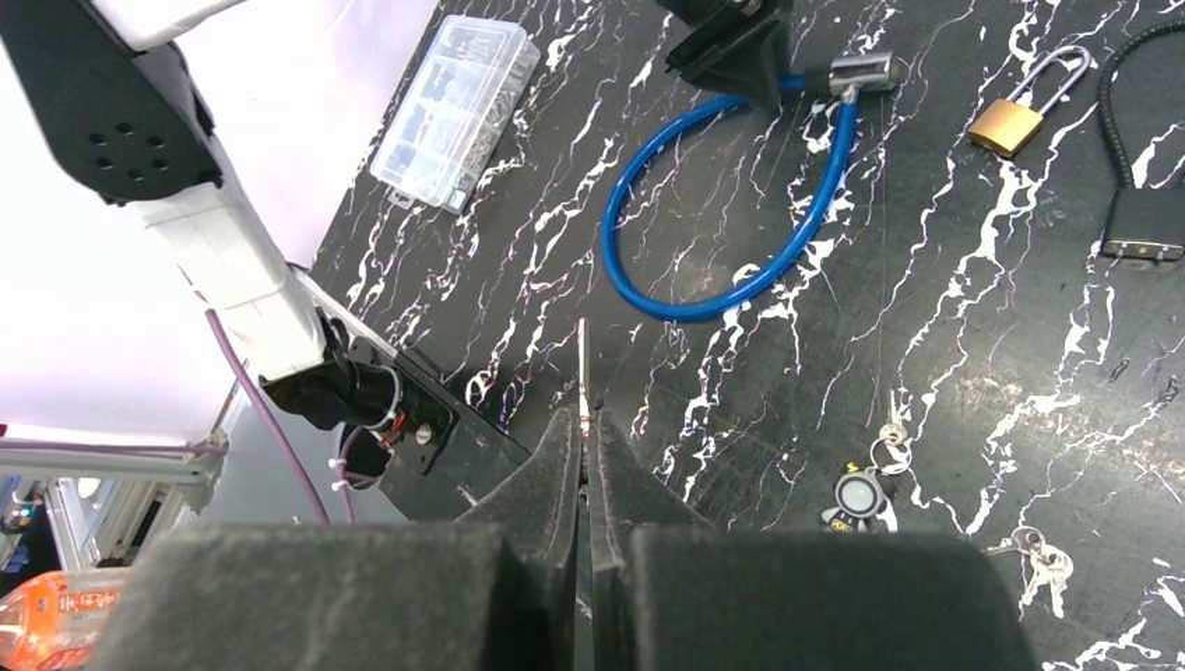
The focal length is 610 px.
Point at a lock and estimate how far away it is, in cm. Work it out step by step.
Position in the image: (1009, 122)
Opposite edges: (984, 147), (1083, 48)
Apparent size = √((1083 - 984)² + (147 - 48)²) = 140 px
Real size ≈ 8.1 cm
Depth = focal length × real size / apparent size = 610 × 8.1 / 140 = 35.3 cm
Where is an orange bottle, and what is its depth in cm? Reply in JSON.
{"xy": [55, 608], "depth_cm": 67.9}
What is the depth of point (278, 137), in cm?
74.2
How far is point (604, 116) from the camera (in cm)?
56.5
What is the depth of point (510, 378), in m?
0.552
